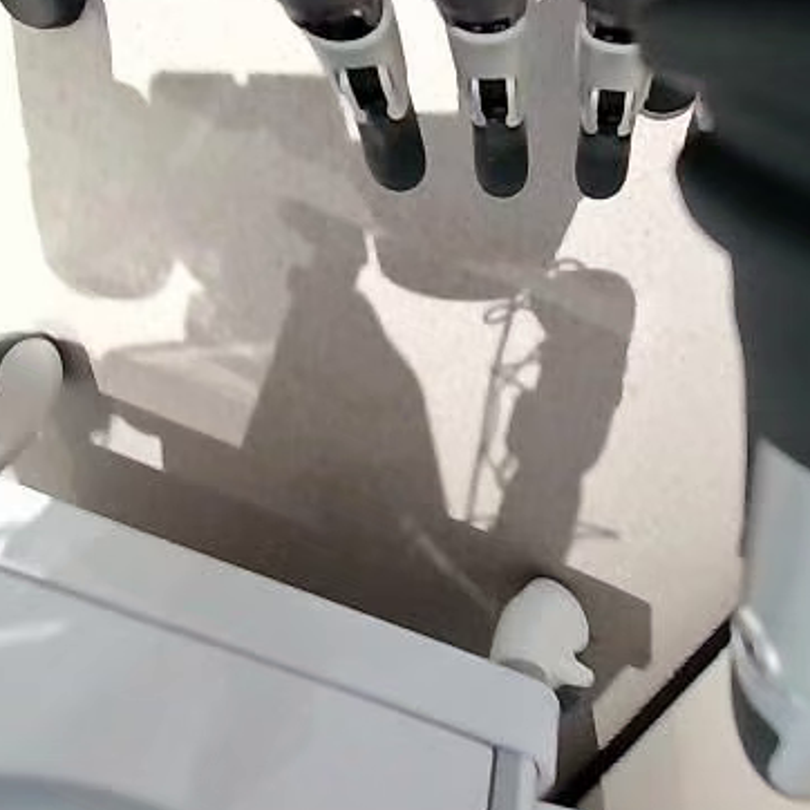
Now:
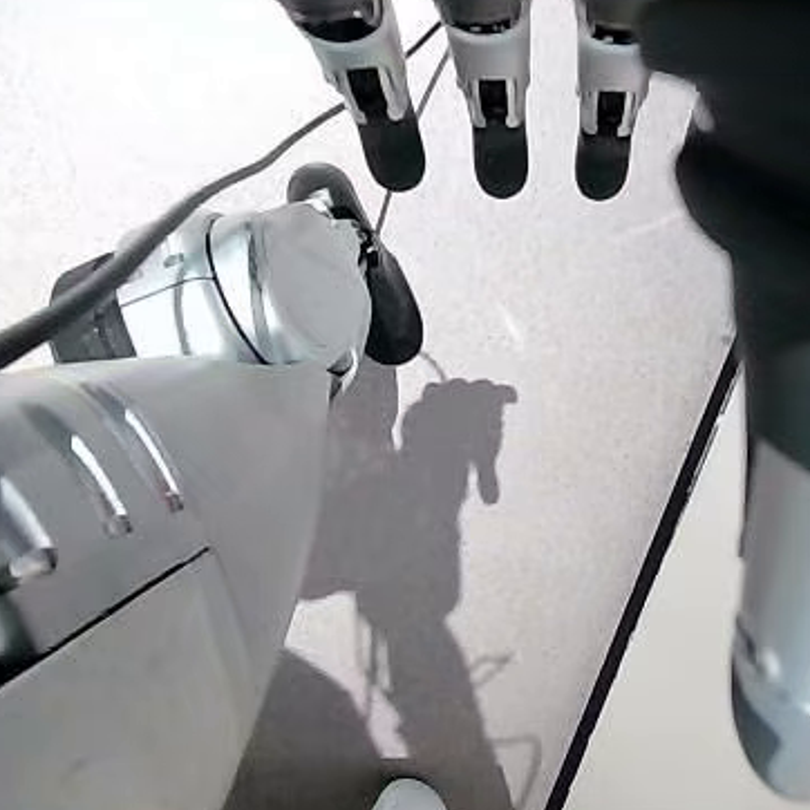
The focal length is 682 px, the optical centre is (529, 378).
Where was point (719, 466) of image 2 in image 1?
out of view
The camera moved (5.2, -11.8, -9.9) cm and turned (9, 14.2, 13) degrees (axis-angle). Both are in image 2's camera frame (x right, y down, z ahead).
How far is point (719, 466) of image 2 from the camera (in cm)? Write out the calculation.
In image 1: out of view, so can't triangulate
Estimated depth ~ 76.7 cm
